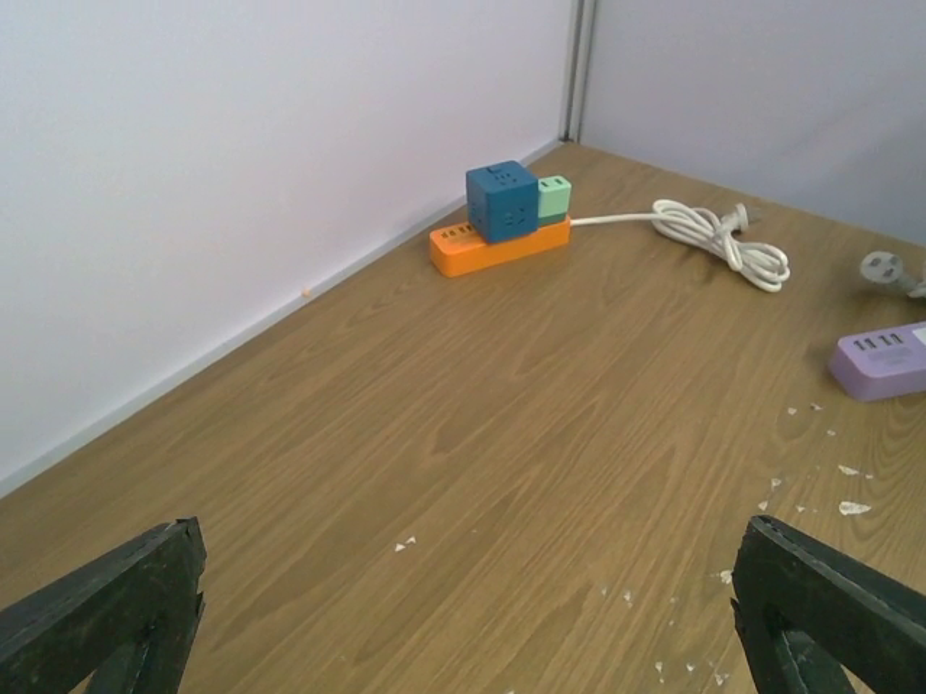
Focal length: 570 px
To be centred horizontally in the shot, must the adapter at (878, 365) move to the right or to the left? -> left
For reaching the adapter, does the cube at (502, 191) go up or down in the picture? -> down
Is the cube at (502, 191) too wide to grasp if the fingers open to 2 inches? -> yes
For a robot that picked up the adapter, which way would it carry it to reach the cube at (502, 191), left or right in the frame? -> left
